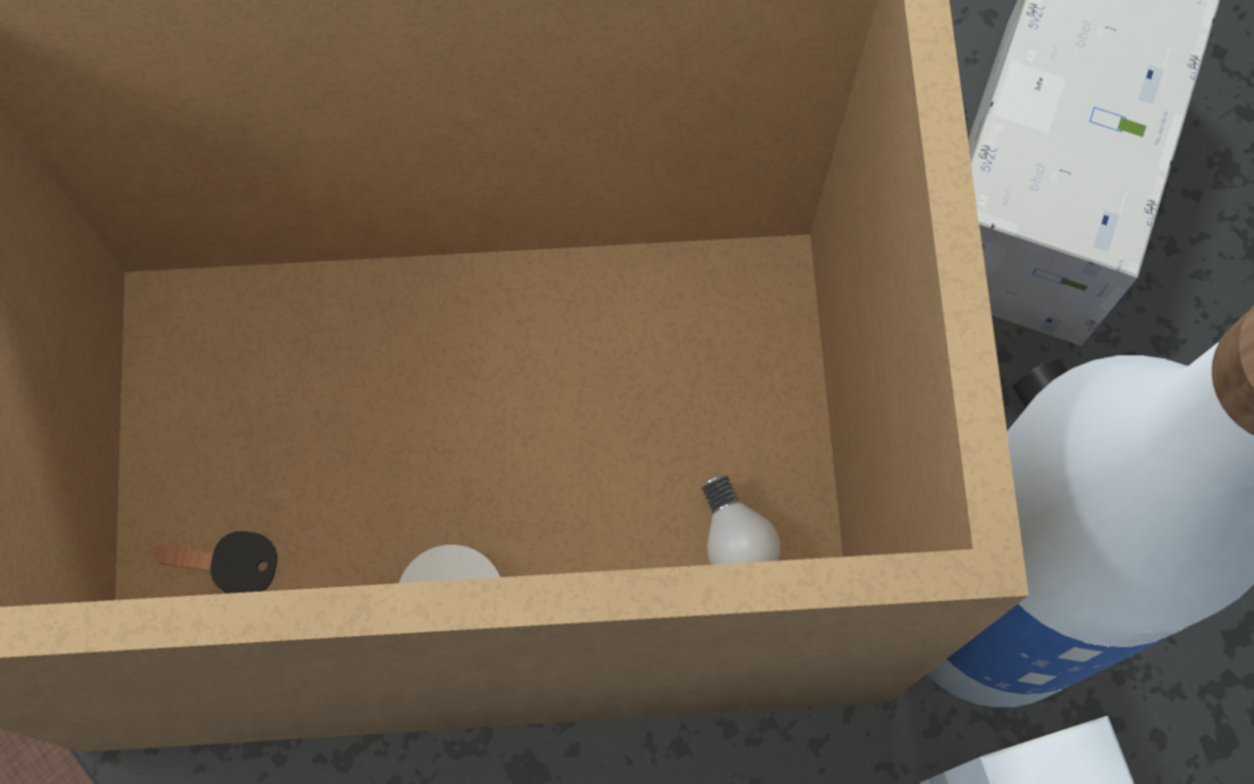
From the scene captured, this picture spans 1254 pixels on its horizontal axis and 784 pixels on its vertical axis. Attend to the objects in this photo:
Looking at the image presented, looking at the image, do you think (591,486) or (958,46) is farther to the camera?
(958,46)

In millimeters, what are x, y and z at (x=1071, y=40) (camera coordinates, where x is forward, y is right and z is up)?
(621, 165, 130)

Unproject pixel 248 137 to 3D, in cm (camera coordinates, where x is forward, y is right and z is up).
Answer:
(56.4, -12.7, 8.6)

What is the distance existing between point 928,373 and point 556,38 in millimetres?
156

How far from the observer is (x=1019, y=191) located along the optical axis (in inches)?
23.72

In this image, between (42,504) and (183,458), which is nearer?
(42,504)

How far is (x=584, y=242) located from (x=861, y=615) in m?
0.279

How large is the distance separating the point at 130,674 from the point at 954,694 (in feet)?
1.024

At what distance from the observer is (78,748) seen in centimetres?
60.4

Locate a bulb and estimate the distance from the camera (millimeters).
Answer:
(737, 527), 614 millimeters

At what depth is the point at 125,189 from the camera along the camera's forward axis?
0.596 metres

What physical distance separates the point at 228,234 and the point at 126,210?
0.136 feet

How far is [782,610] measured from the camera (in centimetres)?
41.2

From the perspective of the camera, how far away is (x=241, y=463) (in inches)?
25.46

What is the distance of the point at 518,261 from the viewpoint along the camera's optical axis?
0.672m

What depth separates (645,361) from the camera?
2.165 feet

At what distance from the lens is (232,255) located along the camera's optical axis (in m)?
0.660
